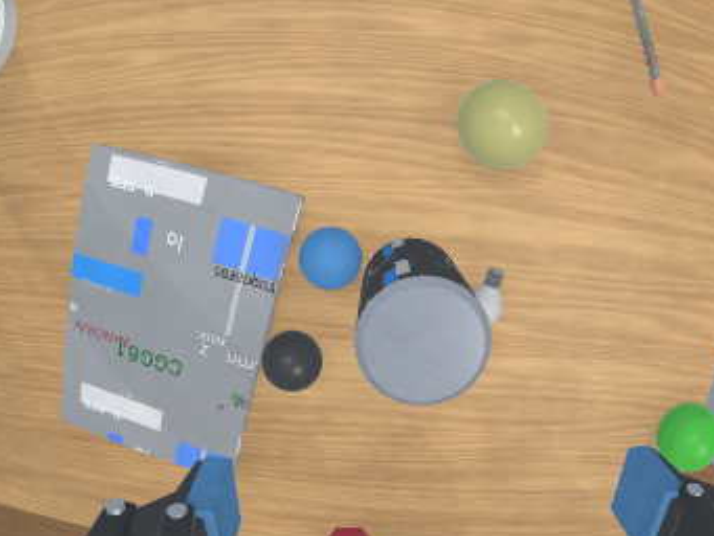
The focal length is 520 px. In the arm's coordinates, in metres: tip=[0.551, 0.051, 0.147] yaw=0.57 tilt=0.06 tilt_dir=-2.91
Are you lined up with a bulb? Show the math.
Bulb: pixel (491, 294)
Going straight down, the gripper lands at: (414, 338)
Error right in the picture: about 0.057 m
Error up in the picture: about -0.004 m
Picture right, in the arm's axes = (cos(yaw), sin(yaw)) = (cos(0.57), sin(0.57)) = (0.842, 0.540)
Picture up, in the arm's axes = (-sin(yaw), cos(yaw)) = (-0.540, 0.842)
Move = error right * picture right + error up * picture up = 0.057 * (0.842, 0.540) + (-0.004) * (-0.540, 0.842) = (0.050, 0.027) m
Goal = tip + move = (0.551, 0.051) + (0.050, 0.027) = (0.601, 0.078) m
Distance to move = sqrt(0.050^2 + 0.027^2) = 0.057 m
Lined up (within 0.02 m)? 0.057 >= 0.02, so no
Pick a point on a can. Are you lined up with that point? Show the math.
Can: pixel (419, 325)
Going straight down, the gripper lands at: (414, 338)
Error right in the picture: about 0.002 m
Error up in the picture: about 0.006 m
Picture right, in the arm's axes = (cos(yaw), sin(yaw)) = (cos(0.57), sin(0.57)) = (0.842, 0.540)
Picture up, in the arm's axes = (-sin(yaw), cos(yaw)) = (-0.540, 0.842)
Move = error right * picture right + error up * picture up = 0.002 * (0.842, 0.540) + 0.006 * (-0.540, 0.842) = (-0.002, 0.006) m
Goal = tip + move = (0.551, 0.051) + (-0.002, 0.006) = (0.549, 0.057) m
Distance to move = sqrt((-0.002)^2 + 0.006^2) = 0.006 m
Lined up (within 0.02 m)? 0.006 < 0.02, so yes
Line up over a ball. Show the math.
Ball: pixel (329, 258)
Going straight down, the gripper lands at: (414, 338)
Error right in the picture: about -0.047 m
Error up in the picture: about 0.021 m
Picture right, in the arm's axes = (cos(yaw), sin(yaw)) = (cos(0.57), sin(0.57)) = (0.842, 0.540)
Picture up, in the arm's axes = (-sin(yaw), cos(yaw)) = (-0.540, 0.842)
Move = error right * picture right + error up * picture up = -0.047 * (0.842, 0.540) + 0.021 * (-0.540, 0.842) = (-0.051, -0.008) m
Goal = tip + move = (0.551, 0.051) + (-0.051, -0.008) = (0.500, 0.043) m
Distance to move = sqrt((-0.051)^2 + (-0.008)^2) = 0.052 m
Lined up before moving (within 0.02 m)? 0.052 >= 0.02, so no
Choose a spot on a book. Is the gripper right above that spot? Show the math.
Book: pixel (170, 302)
Going straight down, the gripper lands at: (414, 338)
Error right in the picture: about -0.166 m
Error up in the picture: about -0.016 m, ignoring height (the point only appears above the landing spot because of the viewpoint)
Picture right, in the arm's axes = (cos(yaw), sin(yaw)) = (cos(0.57), sin(0.57)) = (0.842, 0.540)
Picture up, in the arm's axes = (-sin(yaw), cos(yaw)) = (-0.540, 0.842)
Move = error right * picture right + error up * picture up = -0.166 * (0.842, 0.540) + (-0.016) * (-0.540, 0.842) = (-0.131, -0.103) m
Goal = tip + move = (0.551, 0.051) + (-0.131, -0.103) = (0.420, -0.052) m
Distance to move = sqrt((-0.131)^2 + (-0.103)^2) = 0.167 m
Lined up (within 0.02 m)? 0.167 >= 0.02, so no
